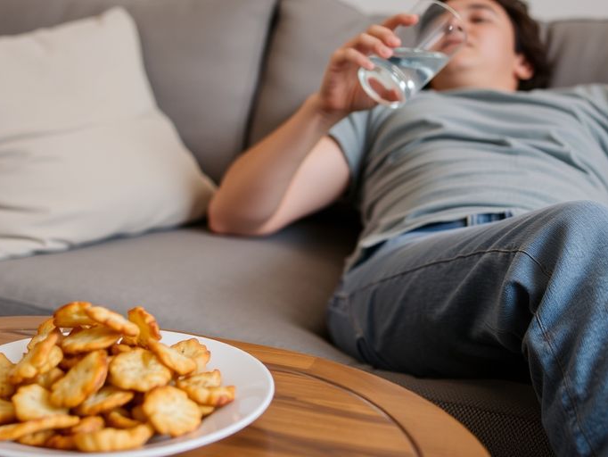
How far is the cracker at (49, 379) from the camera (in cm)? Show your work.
Endpoints: (39, 386), (60, 366)
Physical size ≈ 2.3 cm
Apparent size = √((60 − 39)² + (386 − 366)²) = 29 px
Focal length ≈ 800 px
Depth = focal length × physical size ÷ apparent size = 800 × 2.3 ÷ 29 = 63.4 cm
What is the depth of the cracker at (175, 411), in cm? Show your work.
Endpoints: (141, 411), (201, 411)
Physical size ≈ 4.3 cm
Apparent size = 201 − 141 = 60 px
Depth = focal length × physical size ÷ apparent size = 800 × 4.3 ÷ 60 = 57.3 cm
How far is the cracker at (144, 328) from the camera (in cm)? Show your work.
Endpoints: (136, 306), (153, 343)
Physical size ≈ 3.4 cm
Apparent size = √((153 − 136)² + (343 − 306)²) = 41 px
Depth = focal length × physical size ÷ apparent size = 800 × 3.4 ÷ 41 = 66.3 cm
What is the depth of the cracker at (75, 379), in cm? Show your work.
Endpoints: (52, 404), (109, 358)
Physical size ≈ 5.5 cm
Apparent size = √((109 − 52)² + (404 − 358)²) = 73 px
Depth = focal length × physical size ÷ apparent size = 800 × 5.5 ÷ 73 = 60.3 cm
